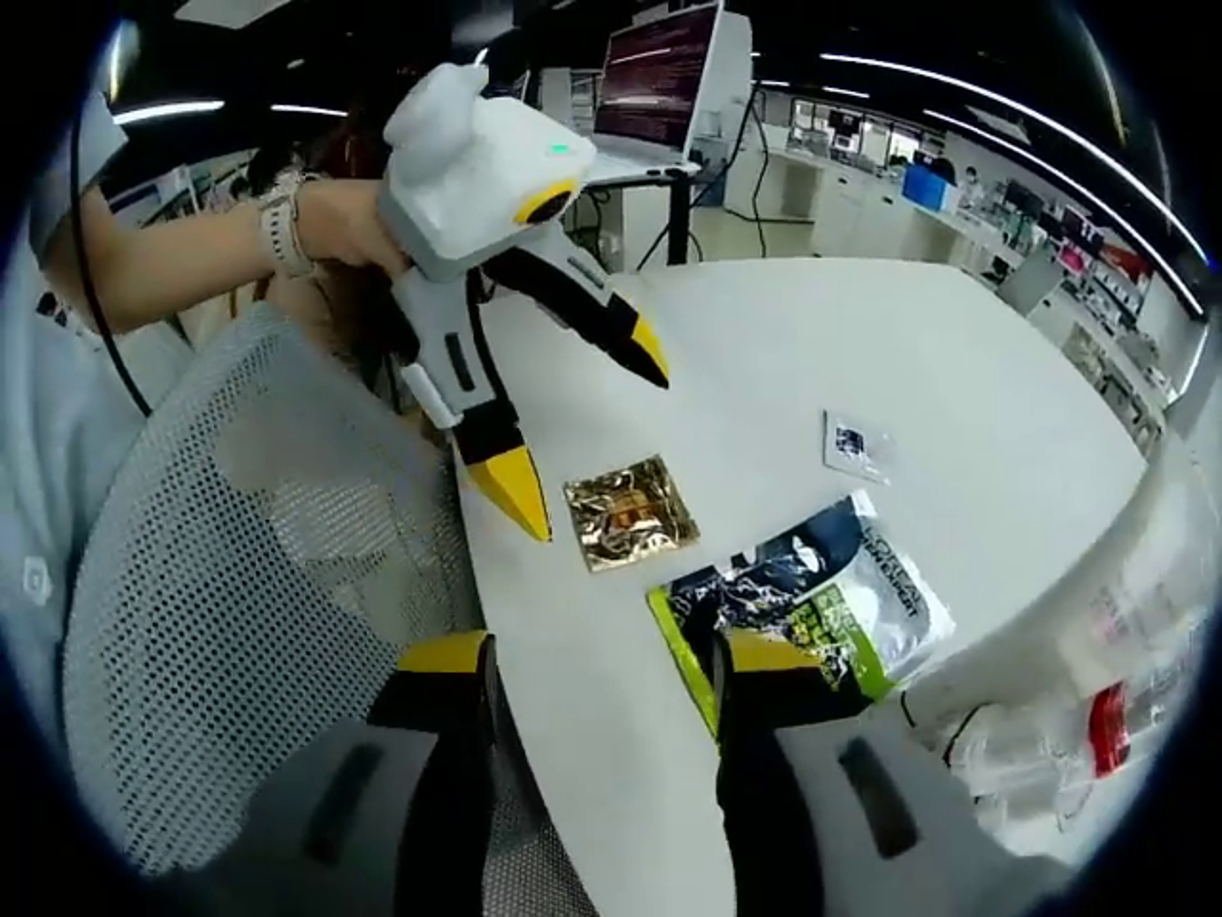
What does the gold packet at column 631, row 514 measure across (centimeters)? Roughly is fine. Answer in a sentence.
The span of the gold packet at column 631, row 514 from edge to edge is 6 centimeters.
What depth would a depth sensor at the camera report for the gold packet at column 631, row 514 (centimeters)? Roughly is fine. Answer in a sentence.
From where the picture was taken, the gold packet at column 631, row 514 is about 23 centimeters away.
